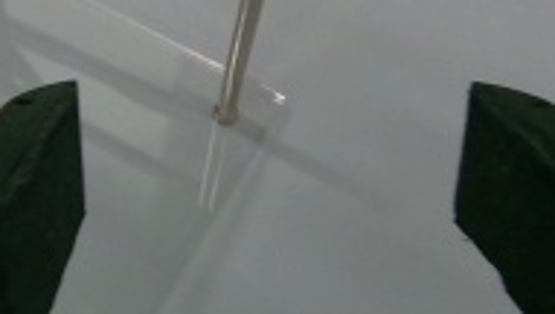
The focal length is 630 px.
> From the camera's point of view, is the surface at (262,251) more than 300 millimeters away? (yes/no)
No.
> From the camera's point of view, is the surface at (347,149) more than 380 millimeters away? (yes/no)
No.
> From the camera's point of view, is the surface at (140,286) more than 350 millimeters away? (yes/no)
No.
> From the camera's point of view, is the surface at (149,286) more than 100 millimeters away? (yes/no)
Yes.
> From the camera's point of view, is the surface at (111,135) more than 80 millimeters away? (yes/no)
Yes.
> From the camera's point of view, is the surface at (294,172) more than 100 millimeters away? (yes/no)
Yes.
